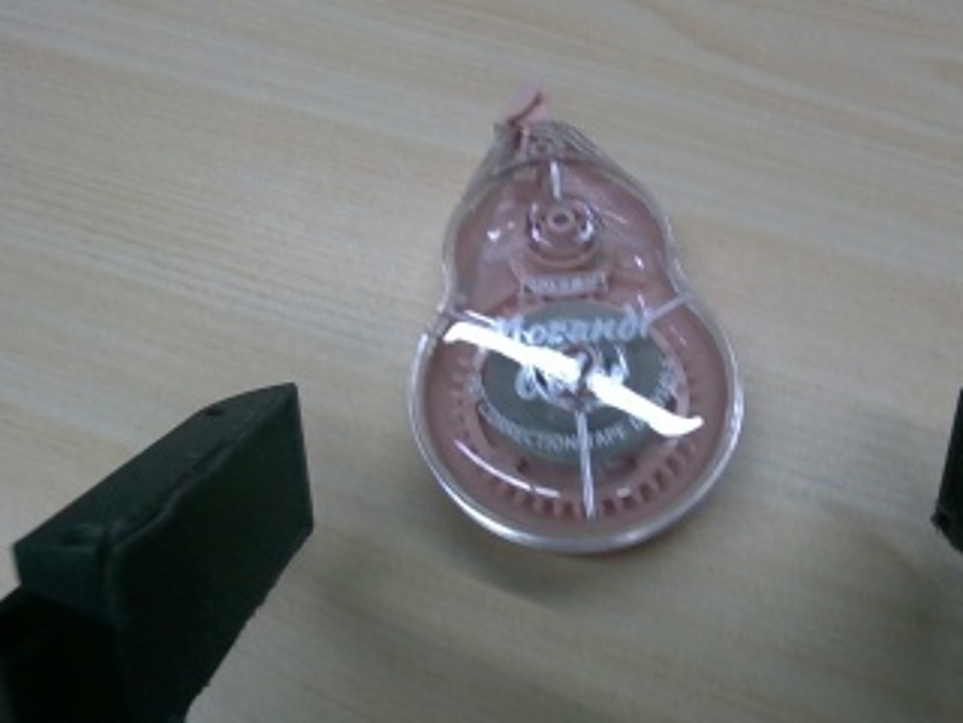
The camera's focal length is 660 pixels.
The pink correction tape dispenser at pixel x=576, y=396 width? Answer: 0.063 meters
From where this photo was taken, how far away is the pink correction tape dispenser at pixel x=576, y=396? Answer: 0.104 meters
